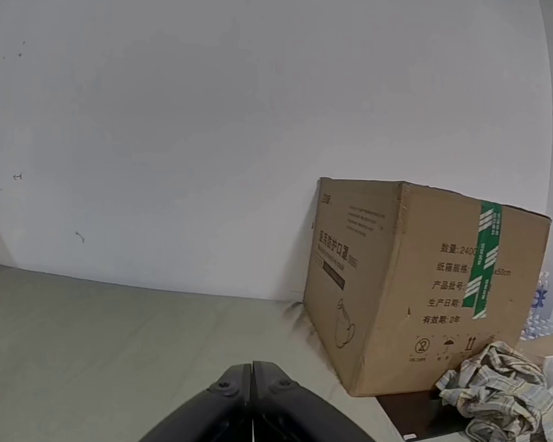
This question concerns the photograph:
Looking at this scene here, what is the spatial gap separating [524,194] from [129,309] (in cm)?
191.9

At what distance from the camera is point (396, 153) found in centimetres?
119.2

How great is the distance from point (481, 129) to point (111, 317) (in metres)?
1.689

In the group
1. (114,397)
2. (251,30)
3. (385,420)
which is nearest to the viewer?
(114,397)

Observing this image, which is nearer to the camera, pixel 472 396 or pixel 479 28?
pixel 472 396

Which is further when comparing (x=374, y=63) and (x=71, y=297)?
(x=374, y=63)

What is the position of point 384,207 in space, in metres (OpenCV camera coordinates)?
(0.235, -0.030, 0.644)

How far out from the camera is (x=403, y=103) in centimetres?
116.3

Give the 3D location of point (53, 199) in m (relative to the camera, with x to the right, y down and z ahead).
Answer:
(-0.902, -0.096, 1.038)

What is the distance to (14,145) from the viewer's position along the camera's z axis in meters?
0.977

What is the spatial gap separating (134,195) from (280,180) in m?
0.555

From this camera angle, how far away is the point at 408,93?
3.803 ft

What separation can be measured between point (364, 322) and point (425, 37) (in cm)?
124.3

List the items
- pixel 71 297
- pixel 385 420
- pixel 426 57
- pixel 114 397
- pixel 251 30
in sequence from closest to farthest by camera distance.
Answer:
pixel 114 397, pixel 385 420, pixel 71 297, pixel 251 30, pixel 426 57

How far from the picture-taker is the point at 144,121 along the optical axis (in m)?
1.050

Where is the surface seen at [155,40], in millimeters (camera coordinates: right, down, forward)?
(-459, -705, 1008)

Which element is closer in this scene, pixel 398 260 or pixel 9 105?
pixel 398 260

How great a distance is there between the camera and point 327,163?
3.818 feet

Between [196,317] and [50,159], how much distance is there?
87.2cm

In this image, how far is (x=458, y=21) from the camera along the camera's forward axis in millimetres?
1132

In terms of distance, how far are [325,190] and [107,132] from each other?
0.853m

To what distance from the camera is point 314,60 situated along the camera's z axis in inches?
43.21

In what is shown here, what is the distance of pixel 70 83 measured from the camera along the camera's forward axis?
983 mm
